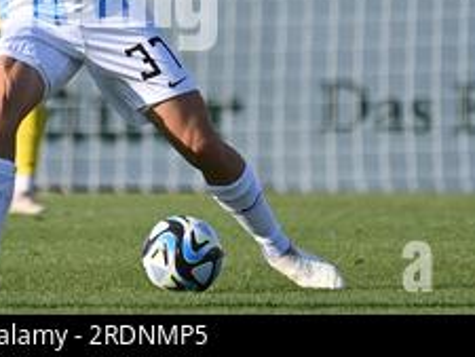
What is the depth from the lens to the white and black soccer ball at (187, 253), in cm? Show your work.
Edges: (141, 253), (224, 253)
True size across the line of sight ~ 27.5 cm
Size in the image = 224 - 141 = 83 px
Focal length ~ 4130 px
Depth = focal length * true size / size in the image = 4130 * 27.5 / 83 = 1368.4 cm
